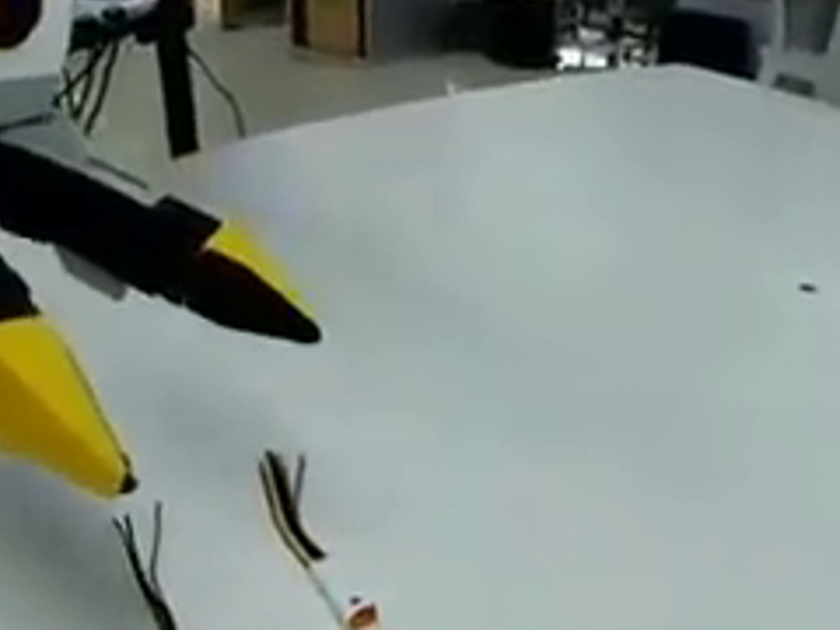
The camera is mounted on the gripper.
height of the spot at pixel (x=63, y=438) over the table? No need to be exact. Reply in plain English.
Measured up from the table, the spot at pixel (x=63, y=438) is at 91 millimetres.
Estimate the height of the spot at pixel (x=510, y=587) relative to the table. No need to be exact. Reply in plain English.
Relative to the table, the height of the spot at pixel (x=510, y=587) is 0 millimetres.
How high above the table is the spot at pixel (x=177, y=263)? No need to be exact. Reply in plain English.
Relative to the table, the height of the spot at pixel (x=177, y=263) is 103 millimetres.
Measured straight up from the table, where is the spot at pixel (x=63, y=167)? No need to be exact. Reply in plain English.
Measured up from the table, the spot at pixel (x=63, y=167) is at 130 millimetres.
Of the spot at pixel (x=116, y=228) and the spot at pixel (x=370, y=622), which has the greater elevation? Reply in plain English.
The one that's higher is the spot at pixel (x=116, y=228).
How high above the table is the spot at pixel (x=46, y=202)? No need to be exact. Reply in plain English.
Measured up from the table, the spot at pixel (x=46, y=202) is at 120 millimetres.
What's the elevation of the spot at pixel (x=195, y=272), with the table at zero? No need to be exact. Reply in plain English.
Relative to the table, the height of the spot at pixel (x=195, y=272) is 101 millimetres.
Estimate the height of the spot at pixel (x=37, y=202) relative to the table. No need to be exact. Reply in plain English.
Relative to the table, the height of the spot at pixel (x=37, y=202) is 120 millimetres.
